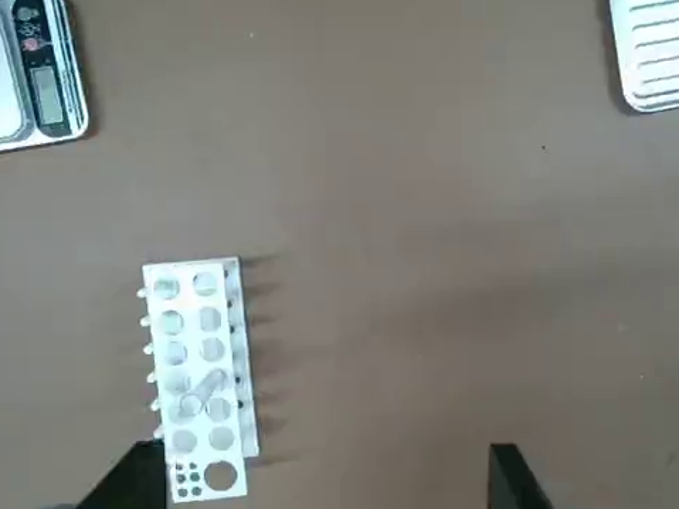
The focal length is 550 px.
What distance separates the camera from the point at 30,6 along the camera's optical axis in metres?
0.561

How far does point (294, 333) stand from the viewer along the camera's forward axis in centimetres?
60.5

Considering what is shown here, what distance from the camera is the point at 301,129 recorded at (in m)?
0.594

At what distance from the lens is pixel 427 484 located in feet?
2.031

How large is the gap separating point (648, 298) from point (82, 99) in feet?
2.135

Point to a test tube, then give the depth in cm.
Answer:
(204, 393), 51.3 cm

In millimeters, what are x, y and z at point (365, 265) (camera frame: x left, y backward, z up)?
(-28, -603, -13)

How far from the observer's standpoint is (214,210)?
596 mm

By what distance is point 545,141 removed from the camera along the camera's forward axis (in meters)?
0.601

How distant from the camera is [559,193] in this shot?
1.983ft

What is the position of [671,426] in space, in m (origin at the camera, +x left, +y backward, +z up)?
(-0.391, -0.623, -0.202)

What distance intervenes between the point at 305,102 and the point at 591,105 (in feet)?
1.032

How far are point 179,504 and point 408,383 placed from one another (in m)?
0.291

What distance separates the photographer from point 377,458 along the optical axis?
616mm

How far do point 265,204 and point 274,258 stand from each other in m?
0.059
